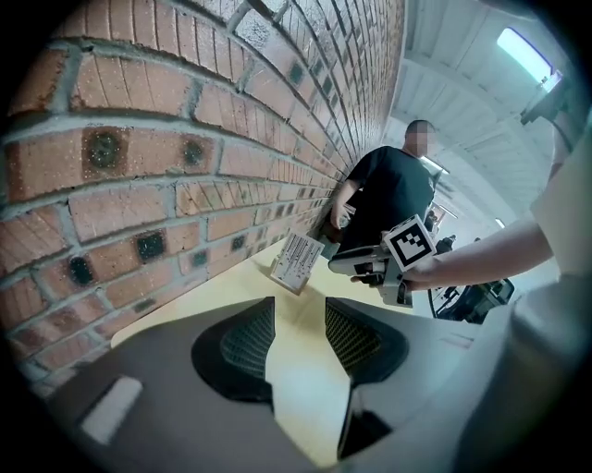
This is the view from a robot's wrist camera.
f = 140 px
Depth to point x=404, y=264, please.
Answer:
7.2 inches.
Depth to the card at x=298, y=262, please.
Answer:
13.4 inches.
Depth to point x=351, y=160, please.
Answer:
36.0 inches.
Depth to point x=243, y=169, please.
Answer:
8.5 inches.
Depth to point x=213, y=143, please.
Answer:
5.8 inches.
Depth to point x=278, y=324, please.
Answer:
10.1 inches.
